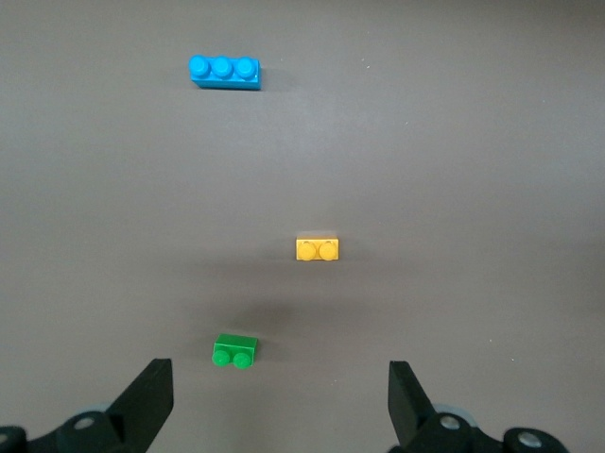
distance camera to the surface at (138, 434): 0.119 metres
d(the surface at (506, 90), the surface at (189, 394)): 0.703 metres
camera range to the surface at (198, 175): 0.562 metres
the surface at (506, 90) camera depth: 0.551 metres
estimated 3D distance, the surface at (198, 175) to the surface at (138, 434): 0.481 metres
